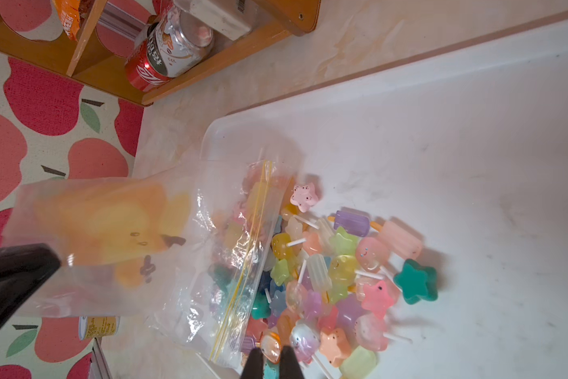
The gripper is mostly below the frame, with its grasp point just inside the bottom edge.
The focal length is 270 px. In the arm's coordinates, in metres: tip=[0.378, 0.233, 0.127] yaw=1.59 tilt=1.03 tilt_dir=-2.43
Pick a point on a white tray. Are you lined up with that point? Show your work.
White tray: pixel (493, 142)
Going straight down, the gripper lands at: (398, 331)
Error right in the picture ≈ 0.063 m
Error up in the picture ≈ 0.095 m
Picture right, in the arm's axes = (cos(yaw), sin(yaw)) = (cos(1.59), sin(1.59)) = (-0.019, 1.000)
Picture up, in the arm's axes = (-sin(yaw), cos(yaw)) = (-1.000, -0.019)
Move = error right × picture right + error up × picture up = 0.063 × (-0.019, 1.000) + 0.095 × (-1.000, -0.019) = (-0.096, 0.061) m
Target = tip + move = (0.378, 0.233) + (-0.096, 0.061) = (0.282, 0.294) m
Distance to move = √((-0.096)² + 0.061²) = 0.114 m
Lined up (within 0.02 m)? 0.114 ≥ 0.02, so no
